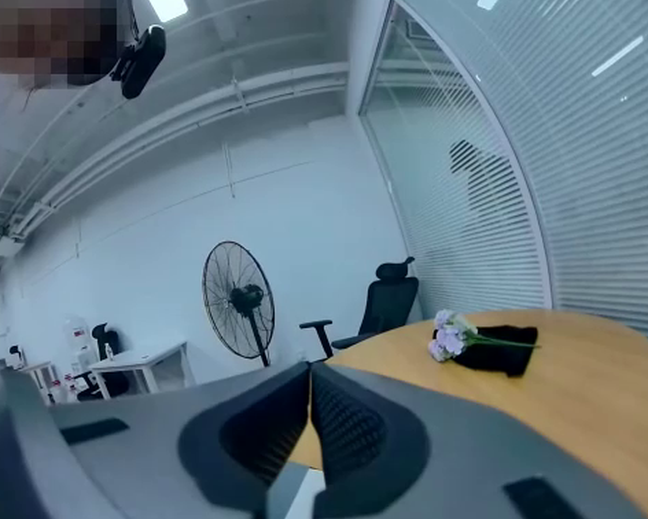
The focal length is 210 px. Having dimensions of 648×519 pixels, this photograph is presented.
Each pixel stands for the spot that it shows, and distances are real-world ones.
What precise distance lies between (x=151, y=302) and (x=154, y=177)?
4.507ft

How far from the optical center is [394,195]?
1634 mm

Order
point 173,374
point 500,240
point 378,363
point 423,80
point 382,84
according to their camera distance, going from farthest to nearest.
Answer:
point 173,374, point 382,84, point 423,80, point 500,240, point 378,363

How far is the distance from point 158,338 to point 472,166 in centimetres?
283.5

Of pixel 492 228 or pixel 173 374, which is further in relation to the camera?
pixel 173 374

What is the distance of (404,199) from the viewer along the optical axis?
4.933 feet

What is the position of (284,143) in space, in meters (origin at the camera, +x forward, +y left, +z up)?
(1.904, 0.391, 1.185)

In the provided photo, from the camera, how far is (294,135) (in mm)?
1919

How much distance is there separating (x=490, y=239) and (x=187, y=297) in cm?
232.7

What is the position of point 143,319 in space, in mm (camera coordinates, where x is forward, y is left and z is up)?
(1685, 1898, -638)

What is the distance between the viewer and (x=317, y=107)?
1.97m

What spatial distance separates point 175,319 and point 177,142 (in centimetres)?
195.4

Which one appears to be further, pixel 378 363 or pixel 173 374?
pixel 173 374

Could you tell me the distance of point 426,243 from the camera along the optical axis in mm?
1367

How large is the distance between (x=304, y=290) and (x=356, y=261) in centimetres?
52.9

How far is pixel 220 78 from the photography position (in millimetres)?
1624

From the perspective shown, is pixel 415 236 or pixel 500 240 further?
pixel 415 236

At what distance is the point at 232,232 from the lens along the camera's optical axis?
5.921ft

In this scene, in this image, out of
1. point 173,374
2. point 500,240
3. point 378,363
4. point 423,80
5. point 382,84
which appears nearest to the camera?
point 378,363

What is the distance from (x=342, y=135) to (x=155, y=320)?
8.954ft

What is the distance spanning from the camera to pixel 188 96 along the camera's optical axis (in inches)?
64.38

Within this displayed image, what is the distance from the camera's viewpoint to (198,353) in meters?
1.72

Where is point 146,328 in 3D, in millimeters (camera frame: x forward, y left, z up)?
(1681, 1866, -740)
